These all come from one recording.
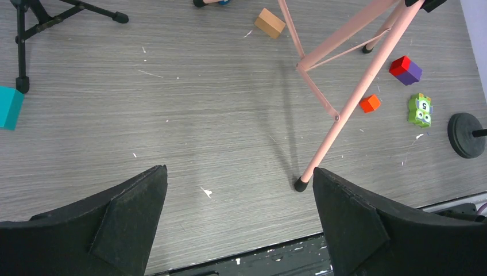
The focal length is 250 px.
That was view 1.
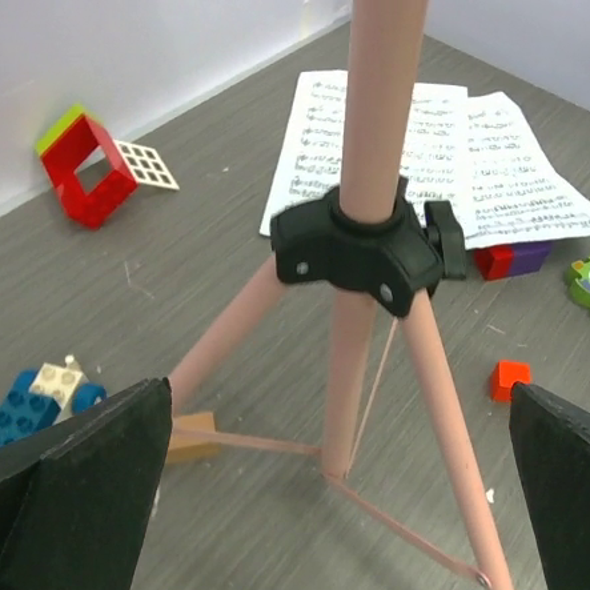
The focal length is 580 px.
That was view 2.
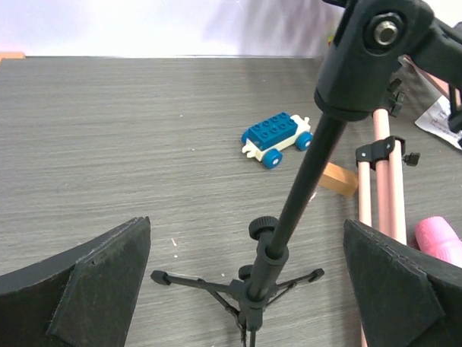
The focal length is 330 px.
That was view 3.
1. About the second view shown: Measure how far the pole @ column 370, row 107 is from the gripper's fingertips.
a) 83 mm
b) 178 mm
a
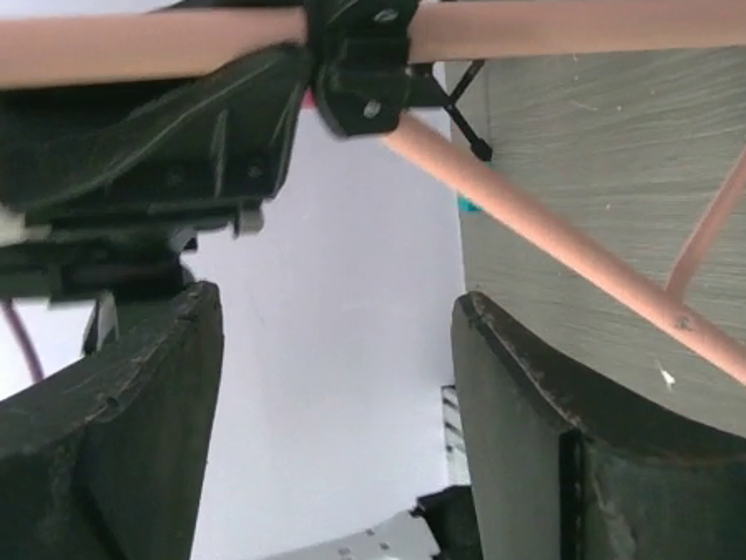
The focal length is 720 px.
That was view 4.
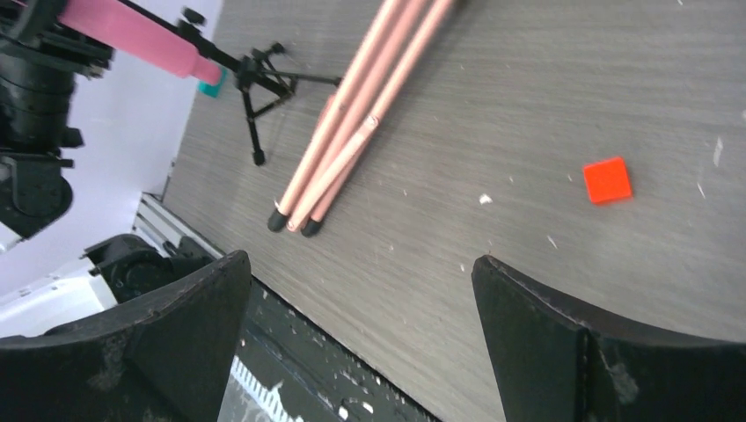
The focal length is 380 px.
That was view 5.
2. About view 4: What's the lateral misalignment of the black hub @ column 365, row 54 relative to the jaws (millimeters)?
right 8 mm
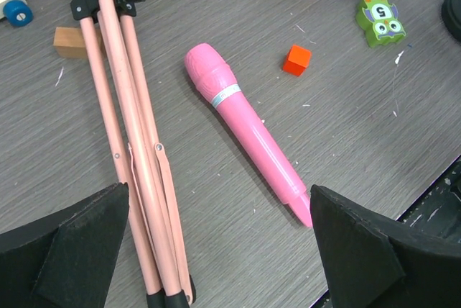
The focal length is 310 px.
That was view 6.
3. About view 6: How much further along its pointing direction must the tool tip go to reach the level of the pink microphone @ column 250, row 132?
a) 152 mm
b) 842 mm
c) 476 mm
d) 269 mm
a
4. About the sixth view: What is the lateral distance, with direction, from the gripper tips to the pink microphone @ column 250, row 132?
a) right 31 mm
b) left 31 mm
a
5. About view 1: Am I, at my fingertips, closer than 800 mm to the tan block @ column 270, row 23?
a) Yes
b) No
a
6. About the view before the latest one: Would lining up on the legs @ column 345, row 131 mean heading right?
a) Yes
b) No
b
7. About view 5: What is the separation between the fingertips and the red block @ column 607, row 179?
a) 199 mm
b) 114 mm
a
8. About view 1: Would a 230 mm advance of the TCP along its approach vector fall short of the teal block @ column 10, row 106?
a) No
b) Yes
a
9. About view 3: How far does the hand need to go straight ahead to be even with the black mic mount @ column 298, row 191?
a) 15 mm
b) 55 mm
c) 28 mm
a
